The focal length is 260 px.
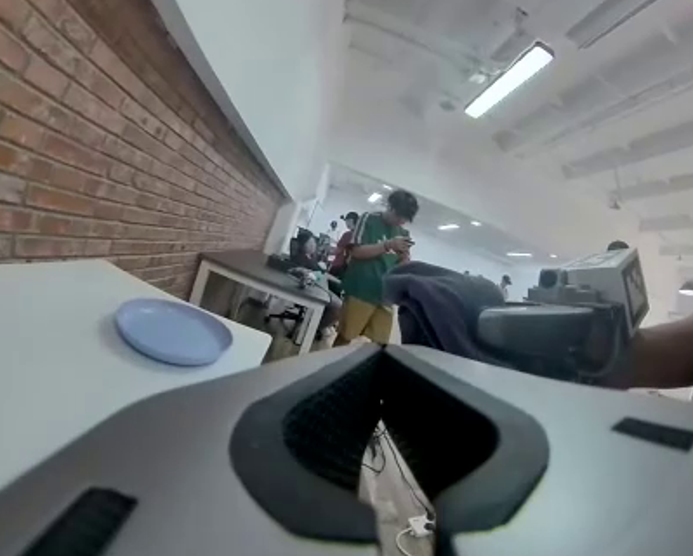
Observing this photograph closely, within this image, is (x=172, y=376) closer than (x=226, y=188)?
Yes

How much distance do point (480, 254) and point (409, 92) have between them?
2.994 m

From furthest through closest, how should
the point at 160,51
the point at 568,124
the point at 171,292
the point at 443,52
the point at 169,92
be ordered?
the point at 568,124 → the point at 443,52 → the point at 171,292 → the point at 169,92 → the point at 160,51

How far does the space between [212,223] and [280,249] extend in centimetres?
188.0

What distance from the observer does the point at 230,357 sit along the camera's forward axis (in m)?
0.588

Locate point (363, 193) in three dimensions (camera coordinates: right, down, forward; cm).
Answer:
(26.8, -135.3, 407.5)

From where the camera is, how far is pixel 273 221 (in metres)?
3.209

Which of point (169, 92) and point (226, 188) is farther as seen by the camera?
point (226, 188)

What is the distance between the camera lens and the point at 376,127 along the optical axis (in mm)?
3187

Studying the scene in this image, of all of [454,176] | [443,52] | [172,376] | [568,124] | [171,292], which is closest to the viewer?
[172,376]

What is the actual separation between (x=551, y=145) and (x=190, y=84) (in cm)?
416.3

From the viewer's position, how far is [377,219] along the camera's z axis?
1885mm

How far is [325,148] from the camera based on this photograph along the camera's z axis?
129.10 inches

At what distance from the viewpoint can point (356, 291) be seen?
1935 millimetres

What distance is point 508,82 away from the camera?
158.4cm

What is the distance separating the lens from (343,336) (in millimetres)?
2011

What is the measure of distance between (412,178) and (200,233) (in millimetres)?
2911

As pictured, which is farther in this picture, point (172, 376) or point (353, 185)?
point (353, 185)

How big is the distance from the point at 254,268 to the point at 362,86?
2727 mm

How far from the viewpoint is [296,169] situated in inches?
98.46

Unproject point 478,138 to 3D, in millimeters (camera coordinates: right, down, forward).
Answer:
(1991, -2063, 3276)

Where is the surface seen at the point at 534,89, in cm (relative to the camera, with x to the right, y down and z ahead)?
(208.7, -202.4, 199.2)

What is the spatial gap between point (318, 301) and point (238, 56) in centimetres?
129.6
